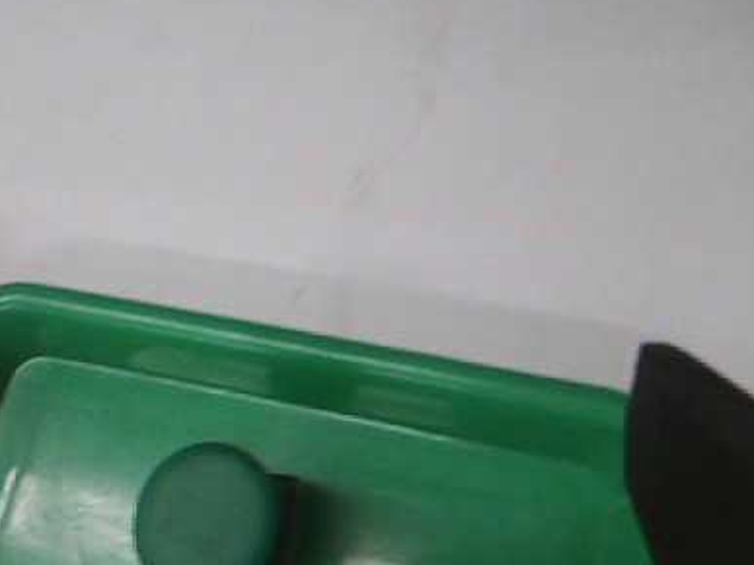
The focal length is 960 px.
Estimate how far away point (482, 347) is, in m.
0.326
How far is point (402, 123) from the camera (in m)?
0.365
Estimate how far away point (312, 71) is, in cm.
38.0
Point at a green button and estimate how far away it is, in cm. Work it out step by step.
Location: (207, 511)
Edge pixels: (135, 522), (279, 522)
Span in the image = 279 - 135 = 144 px
Physical span ~ 3.7 cm
Depth = focal length * physical span / span in the image = 960 * 3.7 / 144 = 24.7 cm
